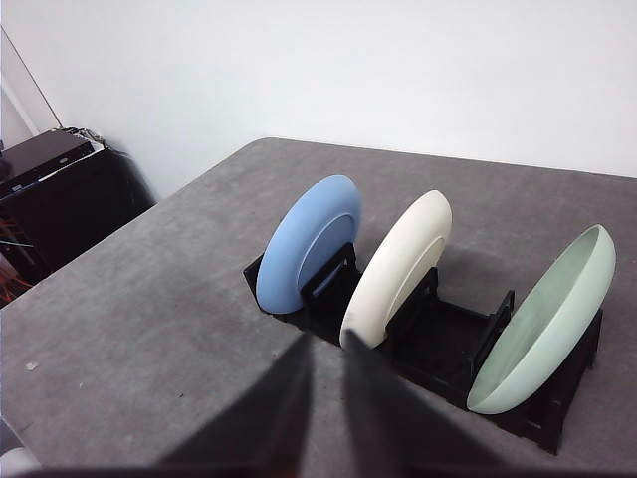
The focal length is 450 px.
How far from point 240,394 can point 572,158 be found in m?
0.624

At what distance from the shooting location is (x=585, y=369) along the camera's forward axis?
46.6 cm

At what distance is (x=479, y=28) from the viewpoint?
70.2cm

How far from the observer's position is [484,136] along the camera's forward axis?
31.71 inches

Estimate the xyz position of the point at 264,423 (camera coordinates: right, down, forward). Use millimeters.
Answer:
(-11, 32, 78)

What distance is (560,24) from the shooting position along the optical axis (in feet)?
2.074

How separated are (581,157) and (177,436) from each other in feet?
2.325

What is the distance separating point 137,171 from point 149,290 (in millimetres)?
1142

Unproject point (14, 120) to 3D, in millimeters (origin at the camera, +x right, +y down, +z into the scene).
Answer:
(-1387, -517, 1999)

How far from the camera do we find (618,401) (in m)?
0.432

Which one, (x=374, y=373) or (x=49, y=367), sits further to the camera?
(x=49, y=367)

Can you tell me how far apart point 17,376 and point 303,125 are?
2.406ft

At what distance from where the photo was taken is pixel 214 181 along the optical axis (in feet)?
3.364

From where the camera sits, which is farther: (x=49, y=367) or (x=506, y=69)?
(x=506, y=69)

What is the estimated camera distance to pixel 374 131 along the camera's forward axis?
3.109ft

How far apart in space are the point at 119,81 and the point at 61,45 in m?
0.289

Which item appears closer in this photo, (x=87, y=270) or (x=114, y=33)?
(x=87, y=270)

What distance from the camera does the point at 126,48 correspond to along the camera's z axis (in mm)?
1288

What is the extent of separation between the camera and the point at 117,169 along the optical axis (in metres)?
1.692

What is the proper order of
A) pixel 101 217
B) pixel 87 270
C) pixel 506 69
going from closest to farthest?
pixel 506 69
pixel 87 270
pixel 101 217

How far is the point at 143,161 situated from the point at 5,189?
1.433 ft

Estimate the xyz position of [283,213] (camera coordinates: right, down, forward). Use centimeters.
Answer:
(-8.3, -4.5, 84.9)

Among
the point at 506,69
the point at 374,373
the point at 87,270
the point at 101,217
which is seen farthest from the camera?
the point at 101,217
